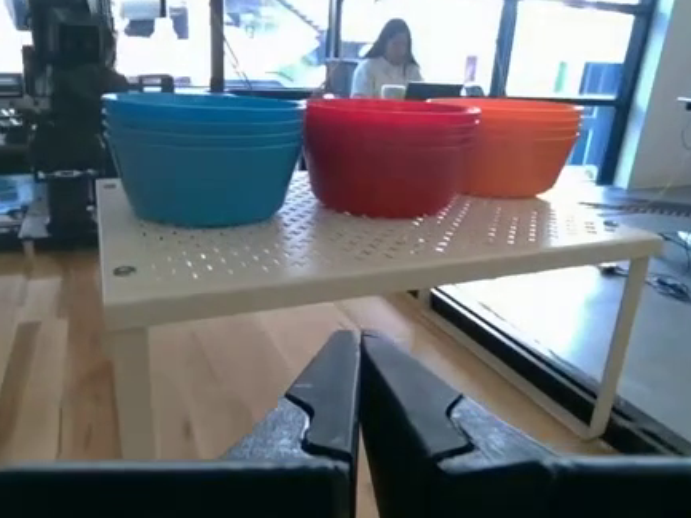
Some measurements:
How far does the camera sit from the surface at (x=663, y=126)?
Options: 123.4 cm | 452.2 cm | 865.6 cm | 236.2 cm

452.2 cm

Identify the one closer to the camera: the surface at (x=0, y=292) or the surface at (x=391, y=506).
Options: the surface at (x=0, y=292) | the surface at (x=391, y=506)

the surface at (x=391, y=506)

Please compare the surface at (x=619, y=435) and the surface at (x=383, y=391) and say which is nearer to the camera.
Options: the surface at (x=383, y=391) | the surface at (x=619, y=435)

the surface at (x=383, y=391)

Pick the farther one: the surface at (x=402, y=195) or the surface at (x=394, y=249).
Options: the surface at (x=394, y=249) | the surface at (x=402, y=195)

the surface at (x=402, y=195)

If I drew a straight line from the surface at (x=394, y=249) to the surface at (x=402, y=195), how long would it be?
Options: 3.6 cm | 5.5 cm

5.5 cm

